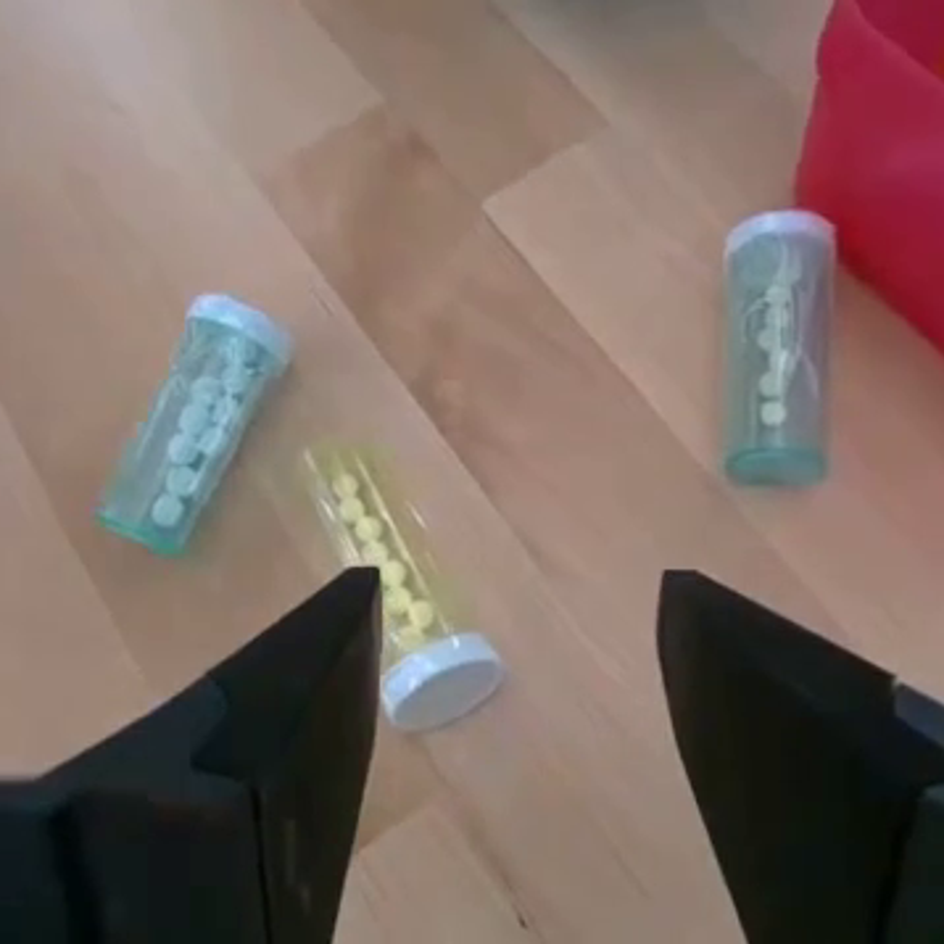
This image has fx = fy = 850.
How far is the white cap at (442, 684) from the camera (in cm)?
19.9
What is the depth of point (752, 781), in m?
0.079
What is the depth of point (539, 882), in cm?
17.9
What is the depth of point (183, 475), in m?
0.202
